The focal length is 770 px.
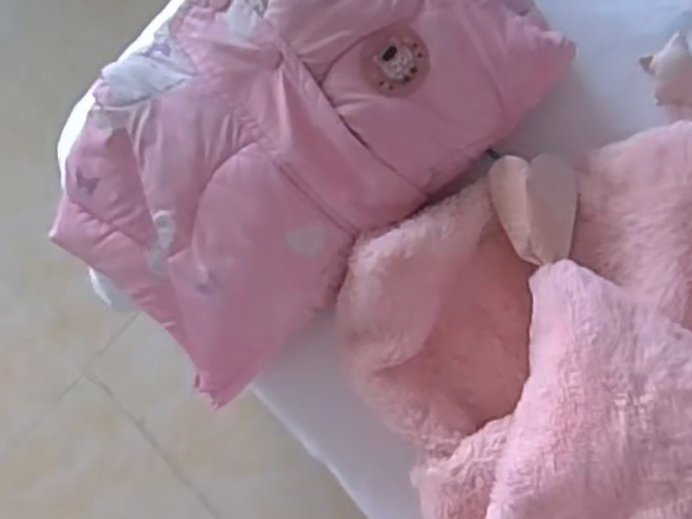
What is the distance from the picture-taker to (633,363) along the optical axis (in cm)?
51.0

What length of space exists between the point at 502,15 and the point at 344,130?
147mm

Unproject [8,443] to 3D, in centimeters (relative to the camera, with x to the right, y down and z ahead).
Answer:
(-54.1, 29.2, 124.8)

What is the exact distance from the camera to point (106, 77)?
58.3 centimetres

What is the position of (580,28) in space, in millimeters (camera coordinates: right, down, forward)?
(194, -191, 627)

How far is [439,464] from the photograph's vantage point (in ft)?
1.907

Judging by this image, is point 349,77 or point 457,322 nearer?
point 349,77

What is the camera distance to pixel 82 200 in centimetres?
59.8

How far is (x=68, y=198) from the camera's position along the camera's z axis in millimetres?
607

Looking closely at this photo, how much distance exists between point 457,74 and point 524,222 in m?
0.119

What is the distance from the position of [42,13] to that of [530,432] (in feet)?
3.852

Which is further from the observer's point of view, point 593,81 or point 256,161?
point 593,81

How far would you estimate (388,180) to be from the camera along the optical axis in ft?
1.886

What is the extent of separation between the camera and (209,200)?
0.573 metres

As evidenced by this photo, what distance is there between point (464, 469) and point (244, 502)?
731mm

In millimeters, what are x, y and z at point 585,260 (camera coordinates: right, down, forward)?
(186, 0, 594)

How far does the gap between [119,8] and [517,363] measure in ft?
3.542

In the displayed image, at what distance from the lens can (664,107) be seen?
2.012ft

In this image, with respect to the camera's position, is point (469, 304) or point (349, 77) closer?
point (349, 77)

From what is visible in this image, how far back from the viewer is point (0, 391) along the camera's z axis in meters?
1.229

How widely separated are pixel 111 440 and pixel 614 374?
0.958 meters
